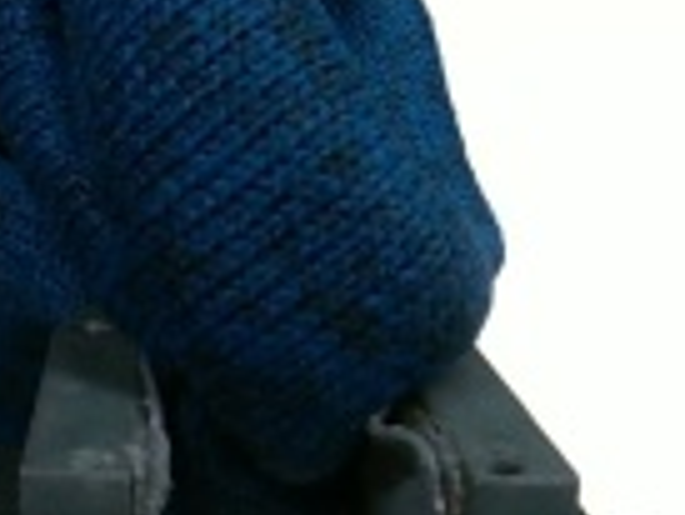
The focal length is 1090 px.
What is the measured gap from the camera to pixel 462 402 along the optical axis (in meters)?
0.090

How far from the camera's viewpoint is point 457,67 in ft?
1.144

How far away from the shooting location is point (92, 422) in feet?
0.269

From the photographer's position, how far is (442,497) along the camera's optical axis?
0.081m

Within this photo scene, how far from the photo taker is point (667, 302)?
31.3 cm

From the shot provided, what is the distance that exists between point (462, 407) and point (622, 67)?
0.305 meters

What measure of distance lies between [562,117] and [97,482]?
11.51 inches

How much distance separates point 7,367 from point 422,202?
0.059 meters

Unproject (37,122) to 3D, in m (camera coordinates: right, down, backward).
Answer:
(-0.028, -0.012, -0.098)

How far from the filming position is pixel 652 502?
0.270 m

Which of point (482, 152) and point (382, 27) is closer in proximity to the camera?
point (382, 27)

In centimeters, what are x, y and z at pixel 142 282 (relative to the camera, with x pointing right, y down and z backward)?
(-1.7, 0.2, -9.2)

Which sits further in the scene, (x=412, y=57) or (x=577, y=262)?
(x=577, y=262)

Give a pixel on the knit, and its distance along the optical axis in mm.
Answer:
(177, 47), 87 mm

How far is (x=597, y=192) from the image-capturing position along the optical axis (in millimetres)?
333

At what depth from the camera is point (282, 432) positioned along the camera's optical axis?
0.090m

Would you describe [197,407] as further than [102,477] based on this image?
Yes

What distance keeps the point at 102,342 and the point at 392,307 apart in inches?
1.10
